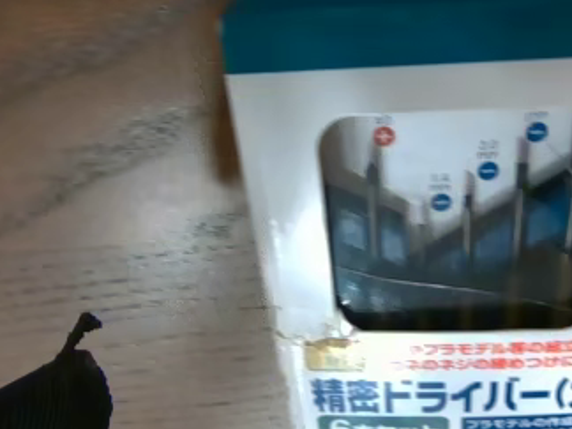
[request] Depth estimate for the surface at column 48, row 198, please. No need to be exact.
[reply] approx. 0.13 meters
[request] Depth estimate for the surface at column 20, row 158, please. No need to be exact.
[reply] approx. 0.13 meters
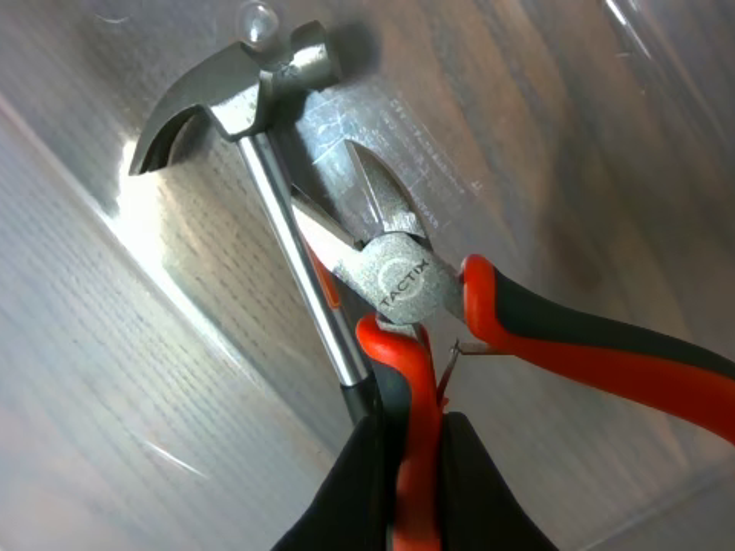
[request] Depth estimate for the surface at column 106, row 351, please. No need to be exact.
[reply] approx. 0.18 meters
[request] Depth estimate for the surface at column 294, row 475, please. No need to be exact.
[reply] approx. 0.19 meters
